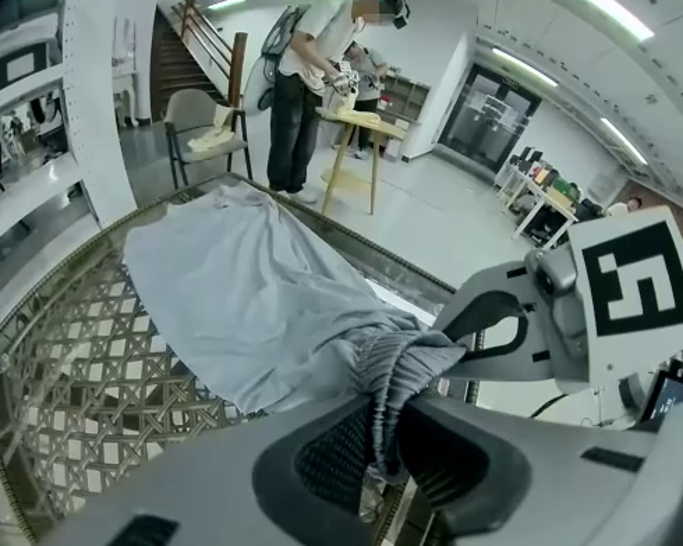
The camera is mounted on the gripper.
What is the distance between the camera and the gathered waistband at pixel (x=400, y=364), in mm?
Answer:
I'd say 105 millimeters.
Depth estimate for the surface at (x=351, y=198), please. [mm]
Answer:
Roughly 1900 millimeters from the viewpoint.
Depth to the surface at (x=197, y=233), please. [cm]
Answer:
Somewhere near 28.7 centimeters.
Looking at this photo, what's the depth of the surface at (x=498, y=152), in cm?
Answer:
367.6 centimeters, roughly.
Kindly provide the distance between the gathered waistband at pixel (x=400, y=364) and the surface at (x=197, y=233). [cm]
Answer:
That's roughly 32.2 centimeters.
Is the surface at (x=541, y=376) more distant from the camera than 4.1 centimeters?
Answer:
Yes
